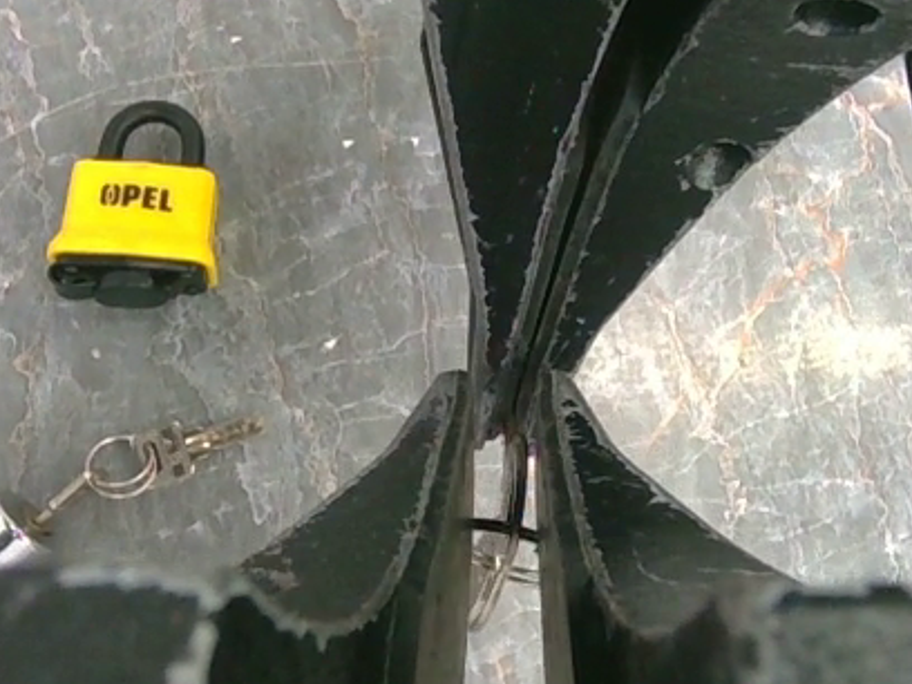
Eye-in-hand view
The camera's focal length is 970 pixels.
With columns numbered from the left edge, is the column shift that would bring the yellow padlock to the centre positive or negative?
Positive.
Pulling the yellow padlock toward the side edge of the photo it's closest to: left or right?
Left.
